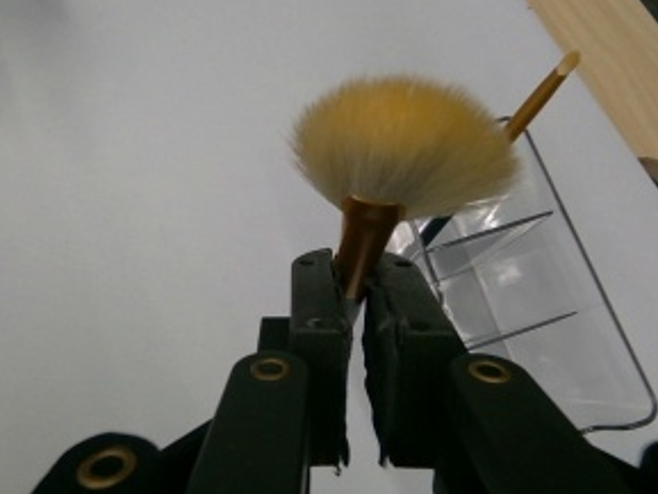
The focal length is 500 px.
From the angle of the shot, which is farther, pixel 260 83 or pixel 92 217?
pixel 260 83

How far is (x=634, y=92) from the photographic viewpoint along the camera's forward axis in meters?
0.379

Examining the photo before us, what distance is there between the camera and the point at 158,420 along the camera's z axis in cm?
26.3

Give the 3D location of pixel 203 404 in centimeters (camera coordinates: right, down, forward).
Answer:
(-6.9, 8.6, 26.6)

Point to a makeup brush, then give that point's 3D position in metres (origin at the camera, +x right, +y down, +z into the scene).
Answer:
[404,140], at (0.013, -0.018, 0.085)

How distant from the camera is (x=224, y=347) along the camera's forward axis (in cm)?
27.6

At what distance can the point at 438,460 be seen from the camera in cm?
7.6

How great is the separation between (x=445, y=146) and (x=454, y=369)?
3.7cm

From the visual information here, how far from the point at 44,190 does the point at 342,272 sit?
0.267m

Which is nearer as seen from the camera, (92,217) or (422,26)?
(92,217)

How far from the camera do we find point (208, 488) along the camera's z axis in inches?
1.98

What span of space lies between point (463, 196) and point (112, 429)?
0.809ft

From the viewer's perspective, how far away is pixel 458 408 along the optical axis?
0.223ft

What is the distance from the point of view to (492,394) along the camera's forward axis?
0.067m

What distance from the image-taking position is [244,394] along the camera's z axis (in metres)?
0.066

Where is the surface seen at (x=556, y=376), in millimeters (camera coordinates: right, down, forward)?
(128, 73, 286)

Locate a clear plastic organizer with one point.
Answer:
[556,331]

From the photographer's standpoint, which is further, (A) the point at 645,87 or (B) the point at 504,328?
(A) the point at 645,87

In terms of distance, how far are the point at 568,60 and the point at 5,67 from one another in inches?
13.19
